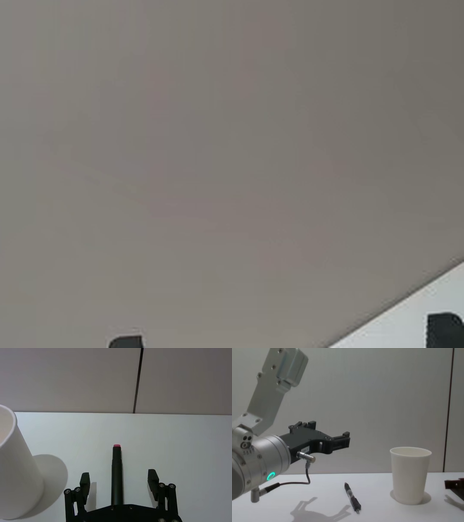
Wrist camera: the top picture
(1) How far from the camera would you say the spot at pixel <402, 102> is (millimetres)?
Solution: about 430mm
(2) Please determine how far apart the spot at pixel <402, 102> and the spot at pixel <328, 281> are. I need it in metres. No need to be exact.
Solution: about 0.12m
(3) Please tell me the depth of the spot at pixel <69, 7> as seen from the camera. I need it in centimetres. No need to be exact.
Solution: about 33cm
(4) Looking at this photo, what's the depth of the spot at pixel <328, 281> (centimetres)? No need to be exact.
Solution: about 43cm
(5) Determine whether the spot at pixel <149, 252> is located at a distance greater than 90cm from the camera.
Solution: no
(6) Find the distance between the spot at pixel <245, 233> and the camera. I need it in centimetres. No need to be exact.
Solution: about 40cm
